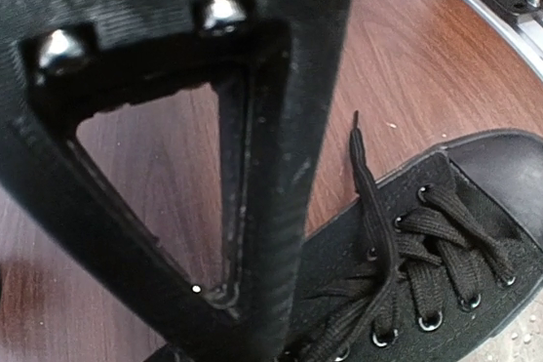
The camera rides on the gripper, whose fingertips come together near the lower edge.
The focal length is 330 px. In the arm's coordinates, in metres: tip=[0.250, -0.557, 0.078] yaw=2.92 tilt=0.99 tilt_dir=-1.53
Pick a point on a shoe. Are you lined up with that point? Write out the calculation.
Shoe: at (445, 249)
Going straight down, the gripper lands at: (258, 356)
Error right in the picture ≈ 0.064 m
Error up in the picture ≈ 0.033 m
Picture right, in the arm's axes = (cos(yaw), sin(yaw)) = (cos(2.92), sin(2.92)) = (-0.976, 0.220)
Picture up, in the arm's axes = (-sin(yaw), cos(yaw)) = (-0.220, -0.976)
Move = error right * picture right + error up * picture up = 0.064 * (-0.976, 0.220) + 0.033 * (-0.220, -0.976) = (-0.070, -0.018) m
New position = tip + move = (0.250, -0.557) + (-0.070, -0.018) = (0.180, -0.575) m
Length of the move = sqrt((-0.070)^2 + (-0.018)^2) = 0.072 m
Lined up (within 0.02 m)? 0.072 >= 0.02, so no
